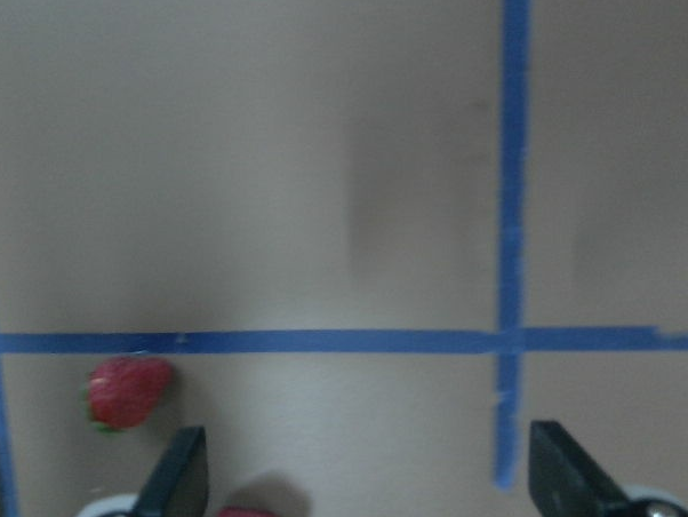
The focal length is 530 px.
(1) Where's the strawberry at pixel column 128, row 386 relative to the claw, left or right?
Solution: For alignment with the strawberry at pixel column 128, row 386, the direction of travel is left.
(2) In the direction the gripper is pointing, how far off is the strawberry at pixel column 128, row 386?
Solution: Along the tool axis, the strawberry at pixel column 128, row 386 sits beyond the tool tip by 7.4 centimetres.
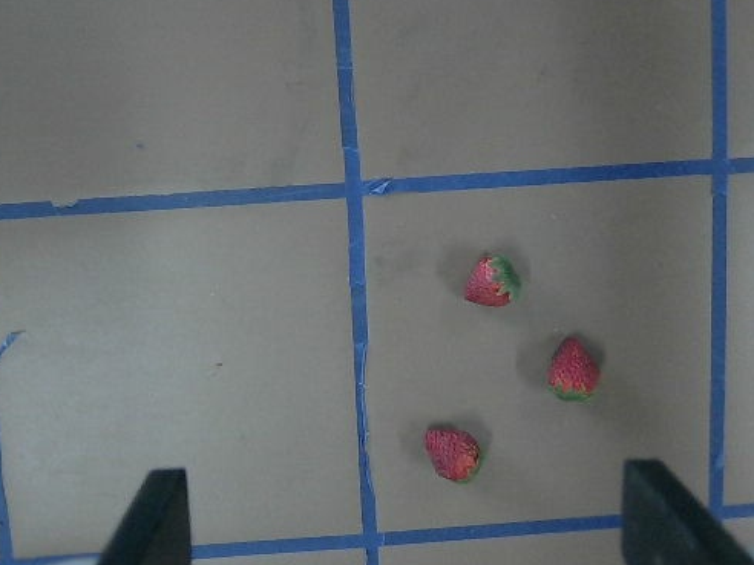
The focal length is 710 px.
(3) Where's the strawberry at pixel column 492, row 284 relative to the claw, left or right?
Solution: For alignment with the strawberry at pixel column 492, row 284, the direction of travel is right.
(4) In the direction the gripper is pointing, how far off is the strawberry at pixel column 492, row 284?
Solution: Along the tool axis, the strawberry at pixel column 492, row 284 sits beyond the tool tip by 27.5 centimetres.
